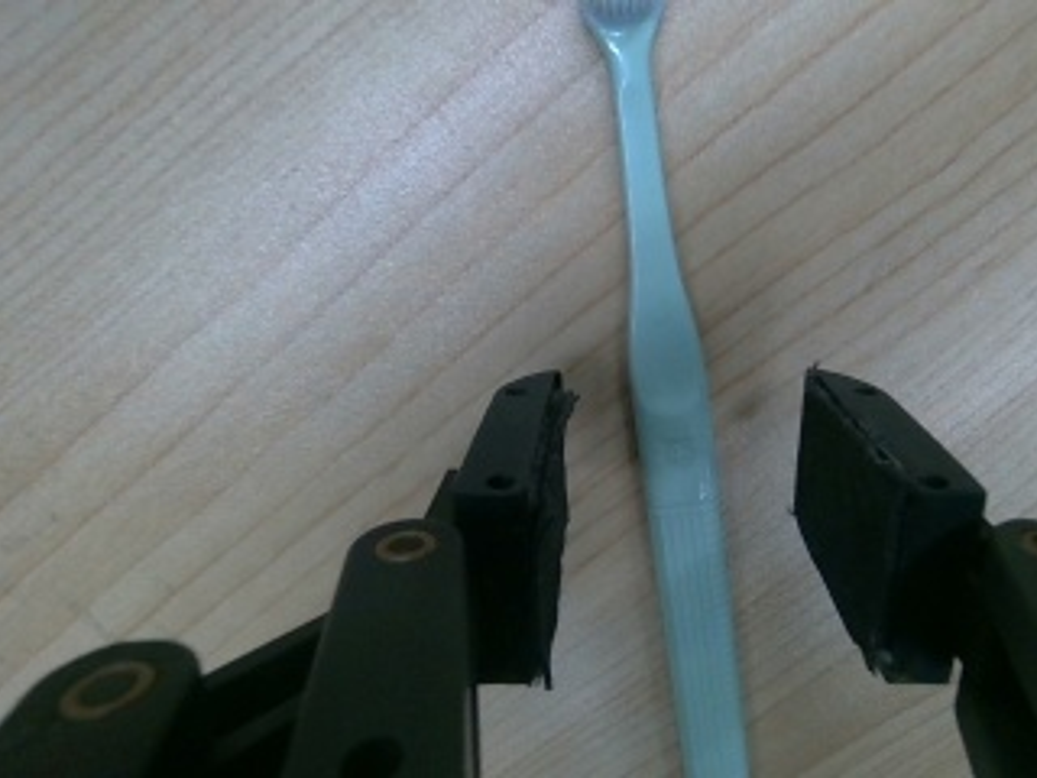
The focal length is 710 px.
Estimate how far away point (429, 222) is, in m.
0.113
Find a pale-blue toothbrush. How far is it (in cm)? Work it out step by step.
Position in the image: (669, 403)
Endpoints: (633, 392), (707, 383)
Size in pixels = sqrt((707 - 633)^2 + (392 - 383)^2) = 75 px
Physical size: about 1.3 cm
Distance from the camera = focal length * physical size / size in pixels = 710 * 1.3 / 75 = 12.3 cm
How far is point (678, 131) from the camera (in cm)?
11.1
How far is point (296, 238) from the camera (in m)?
0.113
